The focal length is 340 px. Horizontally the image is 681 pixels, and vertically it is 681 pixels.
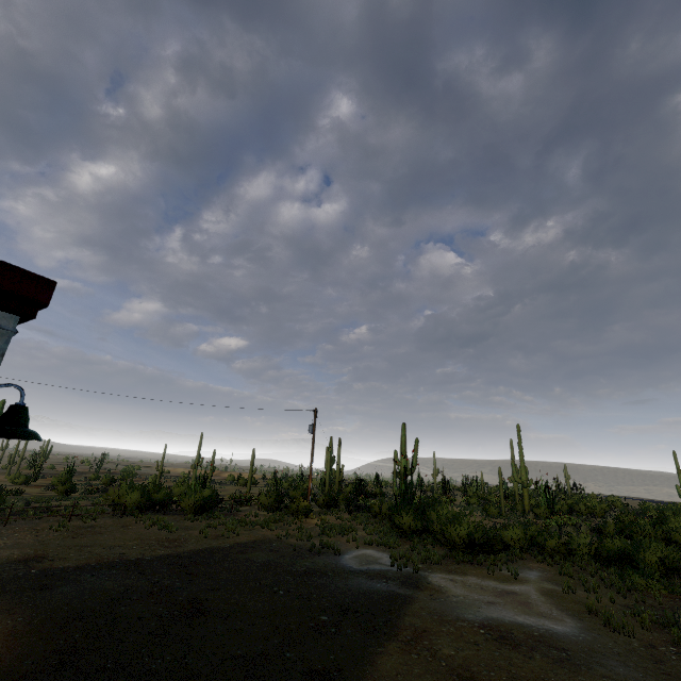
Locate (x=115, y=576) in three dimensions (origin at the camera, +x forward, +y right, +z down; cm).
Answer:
(1021, -675, 707)

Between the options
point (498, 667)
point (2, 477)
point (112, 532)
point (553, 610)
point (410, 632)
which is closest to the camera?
point (498, 667)

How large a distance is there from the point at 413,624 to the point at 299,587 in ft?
12.2

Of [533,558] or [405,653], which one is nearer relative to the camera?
[405,653]

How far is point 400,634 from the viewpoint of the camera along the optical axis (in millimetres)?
8102

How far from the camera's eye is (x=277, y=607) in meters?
9.03

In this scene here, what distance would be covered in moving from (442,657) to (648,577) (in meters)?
12.7

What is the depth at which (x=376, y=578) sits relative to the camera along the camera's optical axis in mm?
12367

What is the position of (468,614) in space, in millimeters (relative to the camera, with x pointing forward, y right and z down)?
(9633, 3627, 7751)

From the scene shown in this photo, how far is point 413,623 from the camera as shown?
8758 millimetres

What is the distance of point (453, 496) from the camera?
6638 cm

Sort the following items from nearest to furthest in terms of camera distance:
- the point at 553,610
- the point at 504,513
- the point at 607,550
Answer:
1. the point at 553,610
2. the point at 607,550
3. the point at 504,513

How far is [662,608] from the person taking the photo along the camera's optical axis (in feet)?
37.7

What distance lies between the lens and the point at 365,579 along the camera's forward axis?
12.2 m

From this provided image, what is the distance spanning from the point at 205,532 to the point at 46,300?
18.3 meters

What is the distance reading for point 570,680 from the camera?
21.4 ft

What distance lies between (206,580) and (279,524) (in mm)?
12471

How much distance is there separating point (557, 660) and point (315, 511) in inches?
895

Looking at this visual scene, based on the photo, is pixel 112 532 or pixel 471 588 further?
pixel 112 532

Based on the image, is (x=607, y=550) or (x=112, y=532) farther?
(x=607, y=550)

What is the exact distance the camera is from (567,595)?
12.2 m

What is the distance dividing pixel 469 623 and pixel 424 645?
2.07 metres

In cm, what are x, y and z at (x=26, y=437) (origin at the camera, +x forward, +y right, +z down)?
(276, -255, 79)
